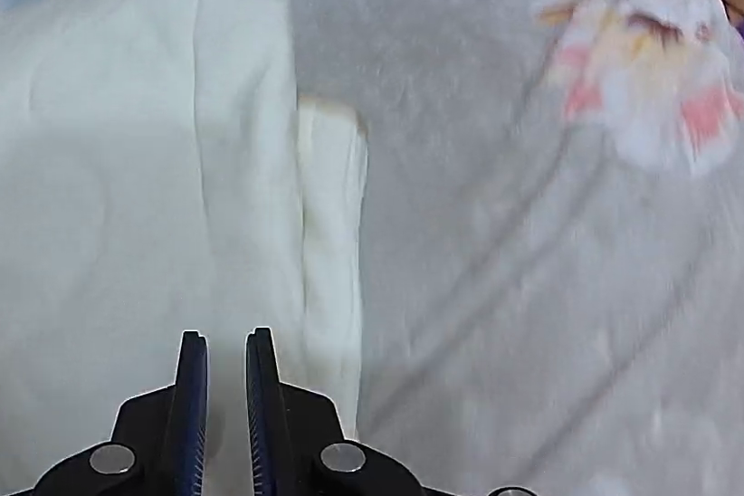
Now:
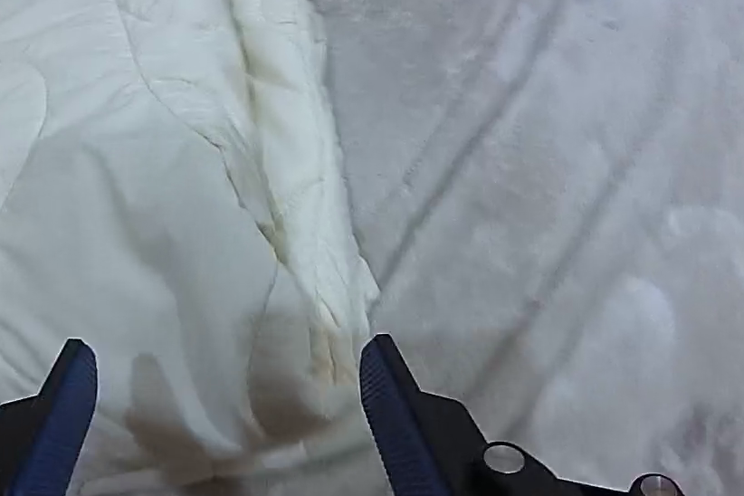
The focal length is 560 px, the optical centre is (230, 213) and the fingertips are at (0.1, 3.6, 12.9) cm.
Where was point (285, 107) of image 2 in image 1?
[314, 270]
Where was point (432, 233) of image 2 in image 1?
[423, 397]
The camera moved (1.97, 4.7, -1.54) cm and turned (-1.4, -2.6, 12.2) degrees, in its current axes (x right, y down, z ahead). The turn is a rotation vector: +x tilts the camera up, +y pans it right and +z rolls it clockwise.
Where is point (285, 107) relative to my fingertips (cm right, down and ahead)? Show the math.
Match in image 1: (314, 270)
Lens distortion: small
With the camera's turn undone = (314, 270) rotated by (1.4, 2.6, -12.2) degrees = (349, 235)
Disparity in y = 235 − 107 = 128 px
Pixels from centre = 235 − 213 = 22 px
Depth = (focal length × move down − pixels from centre × move ahead) ÷ disparity = (560 × 4.7 − 22 × (-1.54)) ÷ 128 = (2632 − (-33.88)) ÷ 128 = 2665.88 ÷ 128 = 20.8 cm
Right of the camera = (x − centre x) × depth ÷ focal length = (285 − 230) × 20.8 ÷ 560 = 2.0 cm
Down from the camera = (y − centre y) × depth ÷ focal length = (107 − 213) × 20.8 ÷ 560 = -3.9 cm
Offset = (right, down, depth) − fingertips = (2.0, -3.9, 20.8) − (0.1, 3.6, 12.9) = (1.9, -7.5, 7.9) cm
Between the fingers? no
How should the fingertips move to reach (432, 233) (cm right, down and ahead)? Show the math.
Match in image 1: (423, 397)
Lens distortion: too large to triangulate
Depth ≈ 24.5 cm
Right of the camera ≈ 9.3 cm
Down from the camera ≈ 0.9 cm
Offset = (right, down, depth) − fingertips = (9.3, 0.9, 24.5) − (0.1, 3.6, 12.9) = (9.2, -2.7, 11.6) cm
Between the fingers? no
